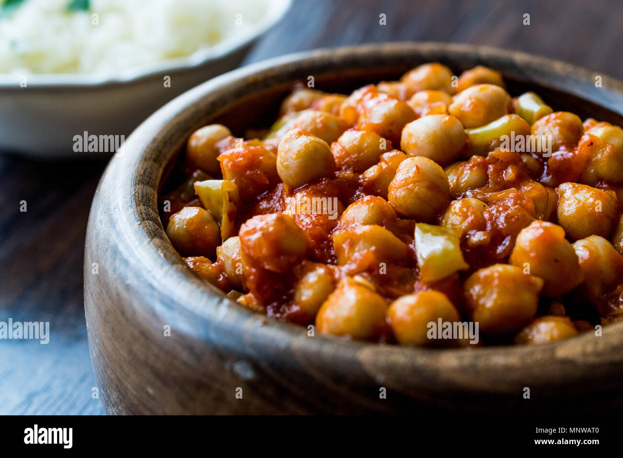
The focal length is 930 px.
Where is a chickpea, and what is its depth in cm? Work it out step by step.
Location: (502, 298)
Endpoints: (467, 302), (538, 294)
Size in pixels = √((538 − 467)² + (302 − 294)²) = 71 px
Actual size ≈ 1.2 cm
Distance = focal length × actual size ÷ size in pixels = 930 × 1.2 ÷ 71 = 15.7 cm
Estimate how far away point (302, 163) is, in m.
0.173
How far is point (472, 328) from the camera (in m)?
0.155
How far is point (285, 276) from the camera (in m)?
0.161
